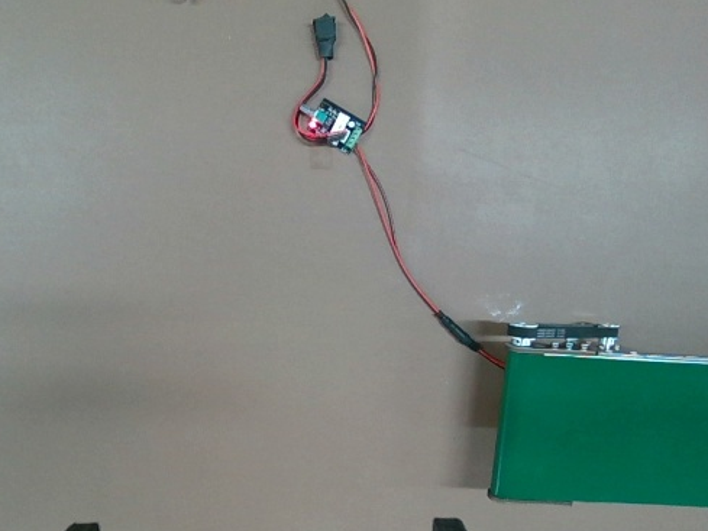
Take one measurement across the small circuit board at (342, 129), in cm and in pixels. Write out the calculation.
Real size: about 5.1 cm
Edge pixels: (314, 113), (358, 139)
Size in the image = sqrt((358 - 314)^2 + (139 - 113)^2) = 51 px
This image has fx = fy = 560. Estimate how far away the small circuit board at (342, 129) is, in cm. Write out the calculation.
Distance = focal length * real size / size in the image = 560 * 5.1 / 51 = 56.0 cm
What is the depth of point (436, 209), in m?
0.571
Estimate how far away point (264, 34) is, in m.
0.539
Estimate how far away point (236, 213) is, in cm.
56.8
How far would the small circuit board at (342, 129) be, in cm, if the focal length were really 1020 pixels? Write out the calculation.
Distance = focal length * real size / size in the image = 1020 * 5.1 / 51 = 102.0 cm
